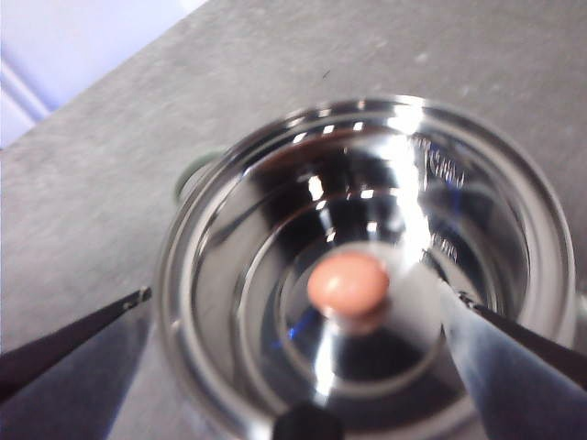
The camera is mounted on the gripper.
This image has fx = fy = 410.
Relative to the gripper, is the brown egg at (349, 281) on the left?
No.
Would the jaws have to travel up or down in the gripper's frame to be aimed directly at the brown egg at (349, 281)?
down
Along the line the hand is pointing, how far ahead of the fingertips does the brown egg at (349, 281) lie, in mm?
121
